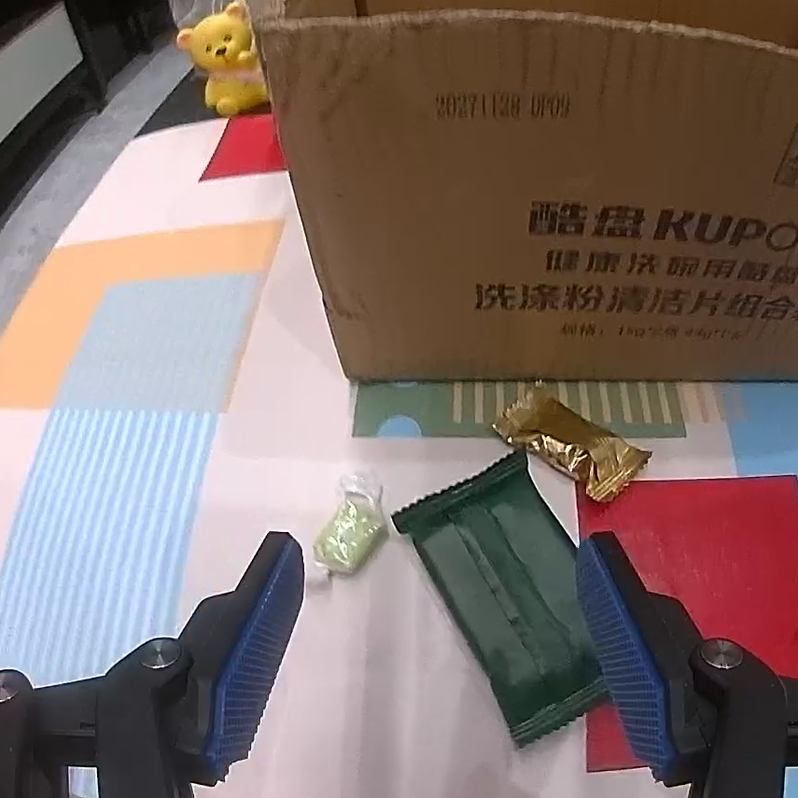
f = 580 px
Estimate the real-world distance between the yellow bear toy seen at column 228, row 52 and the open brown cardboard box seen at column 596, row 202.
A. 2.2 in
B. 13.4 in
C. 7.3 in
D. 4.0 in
B

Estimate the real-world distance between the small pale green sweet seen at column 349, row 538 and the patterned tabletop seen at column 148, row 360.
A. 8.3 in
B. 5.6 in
B

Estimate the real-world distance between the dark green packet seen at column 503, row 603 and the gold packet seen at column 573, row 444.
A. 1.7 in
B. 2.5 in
B

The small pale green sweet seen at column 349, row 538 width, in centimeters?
2.0 cm

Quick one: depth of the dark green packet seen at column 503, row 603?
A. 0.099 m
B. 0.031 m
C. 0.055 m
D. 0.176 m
D

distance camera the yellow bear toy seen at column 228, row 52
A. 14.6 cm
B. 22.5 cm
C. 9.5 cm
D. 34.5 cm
D

